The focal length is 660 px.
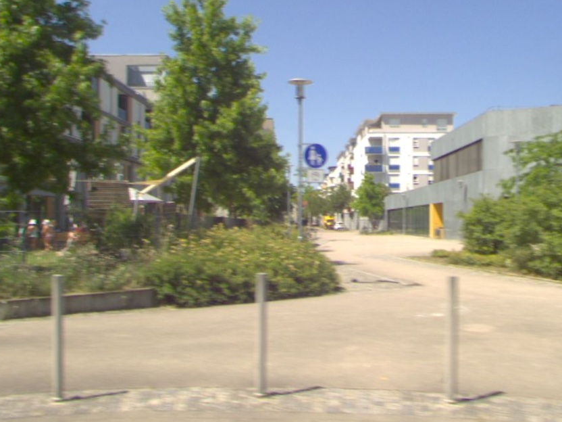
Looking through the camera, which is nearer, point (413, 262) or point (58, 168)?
point (58, 168)

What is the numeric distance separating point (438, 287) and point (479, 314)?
452 cm

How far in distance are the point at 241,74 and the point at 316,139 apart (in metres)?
7.26

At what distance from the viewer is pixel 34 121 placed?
502 inches

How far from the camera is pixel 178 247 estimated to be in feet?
42.0

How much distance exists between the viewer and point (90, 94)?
12.8 m

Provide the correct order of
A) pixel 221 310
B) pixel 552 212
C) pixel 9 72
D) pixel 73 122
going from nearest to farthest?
pixel 221 310 < pixel 9 72 < pixel 73 122 < pixel 552 212

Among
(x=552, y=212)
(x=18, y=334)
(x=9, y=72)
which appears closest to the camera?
(x=18, y=334)

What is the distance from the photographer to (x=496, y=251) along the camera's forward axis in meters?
23.0

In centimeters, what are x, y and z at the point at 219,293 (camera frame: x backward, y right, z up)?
(-1174, -106, -138)

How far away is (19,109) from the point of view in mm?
12861

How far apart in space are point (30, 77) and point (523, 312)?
947 cm

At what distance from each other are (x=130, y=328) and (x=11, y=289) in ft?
8.84

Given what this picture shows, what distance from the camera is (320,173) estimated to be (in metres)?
15.8

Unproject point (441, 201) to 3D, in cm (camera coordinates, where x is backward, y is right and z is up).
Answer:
(-5832, 1439, 83)

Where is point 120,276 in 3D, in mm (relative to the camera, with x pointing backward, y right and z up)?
(-10951, -2571, -1022)

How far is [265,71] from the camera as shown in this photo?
74.8 ft

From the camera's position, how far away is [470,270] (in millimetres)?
19072

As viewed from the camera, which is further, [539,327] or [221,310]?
[221,310]

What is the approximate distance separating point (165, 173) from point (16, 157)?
755cm

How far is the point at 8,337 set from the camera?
7.75 m

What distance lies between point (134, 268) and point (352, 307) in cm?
375

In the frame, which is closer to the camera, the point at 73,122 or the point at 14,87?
the point at 14,87
